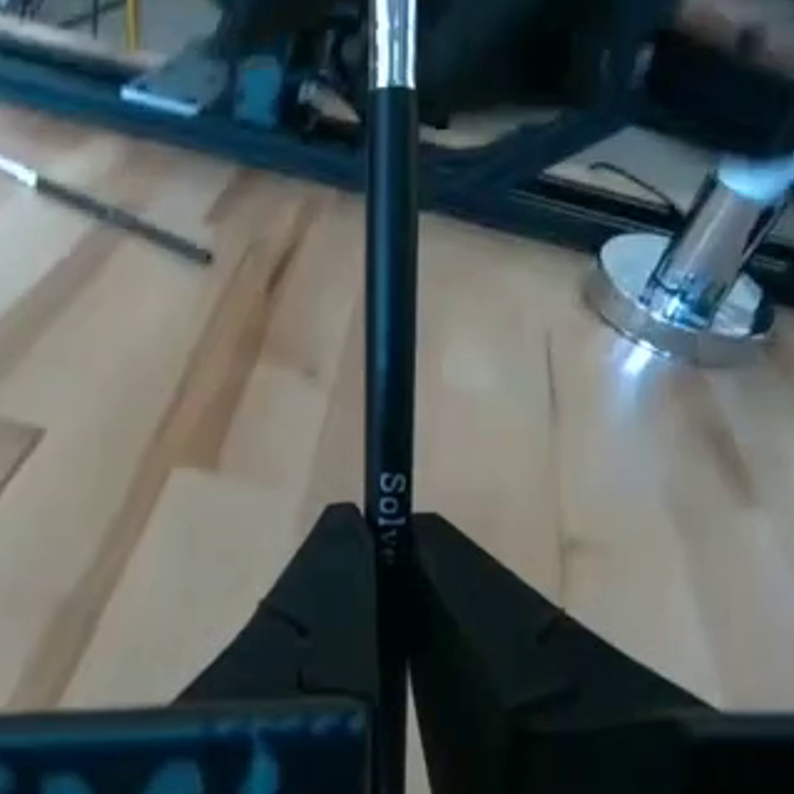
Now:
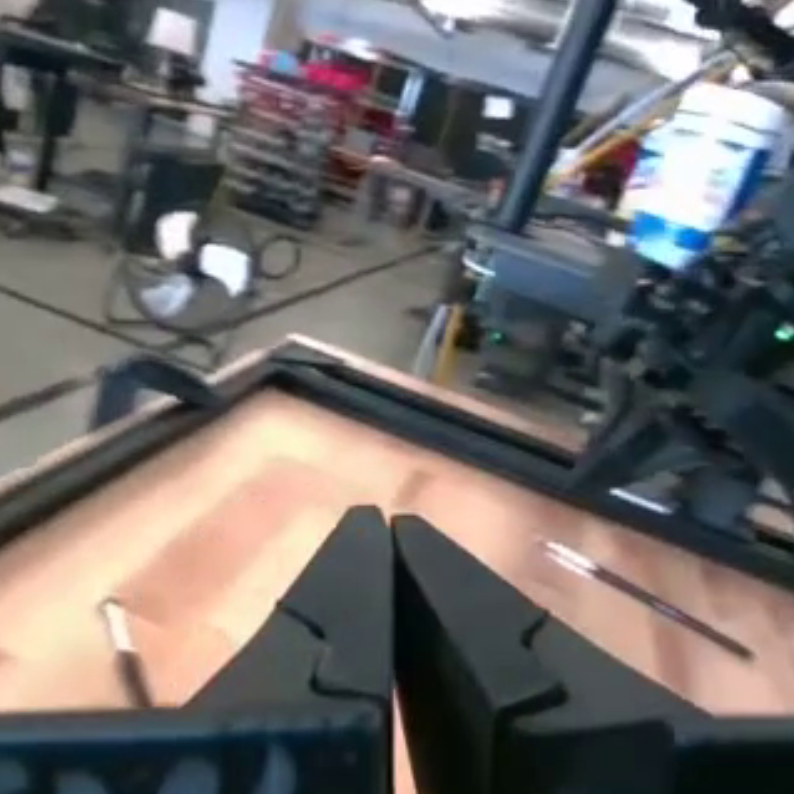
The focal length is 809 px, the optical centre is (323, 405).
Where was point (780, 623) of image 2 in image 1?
[300, 225]
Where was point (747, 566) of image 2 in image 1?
[298, 168]
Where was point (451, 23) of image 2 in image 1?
out of view
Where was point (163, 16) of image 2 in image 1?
out of view
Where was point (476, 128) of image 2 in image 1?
out of view
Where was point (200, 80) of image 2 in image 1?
out of view
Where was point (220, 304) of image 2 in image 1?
hidden
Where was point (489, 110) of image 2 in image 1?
out of view
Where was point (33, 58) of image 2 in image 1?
out of view
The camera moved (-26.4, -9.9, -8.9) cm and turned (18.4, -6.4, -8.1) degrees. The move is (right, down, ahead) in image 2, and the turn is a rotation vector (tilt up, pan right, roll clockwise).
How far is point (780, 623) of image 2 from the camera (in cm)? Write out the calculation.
Same point in image 1: (300, 225)
Lens distortion: small
Corrected for the turn = (300, 225) rotated by (-18.4, 6.4, 8.1) degrees = (398, 492)
Shift in x = 398 - 780 = -382 px
Pixels from centre = 398 - 323 = 75 px
Depth = (focal length × move right - pixels from centre × move ahead) / shift = (809 × (-26.4) - 75 × (-8.9)) / (-382) = (-21357.6 - (-667.5)) / (-382) = -20690.1 / (-382) = 54.2 cm
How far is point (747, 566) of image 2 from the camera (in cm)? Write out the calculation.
Same point in image 1: (298, 168)
Lens distortion: small
Corrected for the turn = (298, 168) rotated by (-18.4, 6.4, 8.1) degrees = (403, 438)
Shift in x = 403 - 747 = -344 px
Pixels from centre = 403 - 323 = 80 px
Depth = (focal length × move right - pixels from centre × move ahead) / shift = (809 × (-26.4) - 80 × (-8.9)) / (-344) = (-21357.6 - (-712)) / (-344) = -20645.6 / (-344) = 60.0 cm
